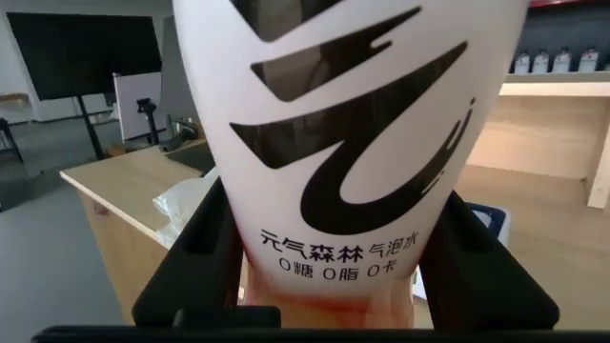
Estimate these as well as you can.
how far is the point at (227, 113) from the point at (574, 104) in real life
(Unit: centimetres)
Just about 61.8 cm.
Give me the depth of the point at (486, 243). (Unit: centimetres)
Close to 8.1 cm.
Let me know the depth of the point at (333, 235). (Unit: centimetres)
Maybe 7.1 cm.
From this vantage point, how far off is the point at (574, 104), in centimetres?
I'd say 48.4 cm.
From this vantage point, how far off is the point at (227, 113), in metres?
0.059 m.
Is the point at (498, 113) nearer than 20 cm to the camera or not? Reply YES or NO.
NO
